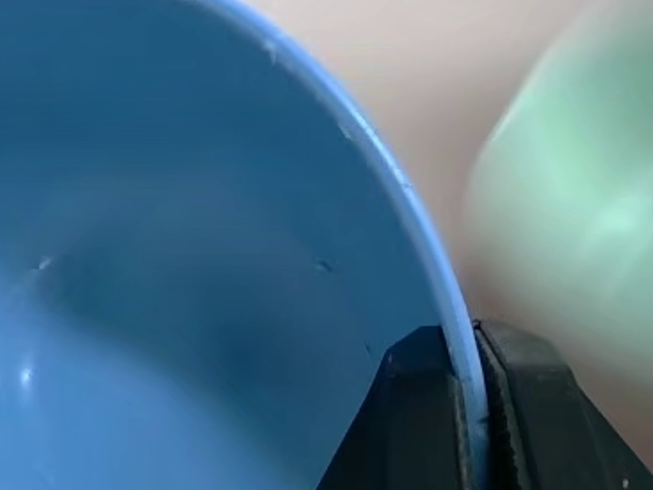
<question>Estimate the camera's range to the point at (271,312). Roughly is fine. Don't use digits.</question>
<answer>twelve centimetres</answer>
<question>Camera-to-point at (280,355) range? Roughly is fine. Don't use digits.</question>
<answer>twelve centimetres</answer>
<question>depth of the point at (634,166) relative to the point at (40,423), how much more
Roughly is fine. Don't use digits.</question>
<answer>nine centimetres</answer>
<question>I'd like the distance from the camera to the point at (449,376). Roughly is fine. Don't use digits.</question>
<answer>seven centimetres</answer>
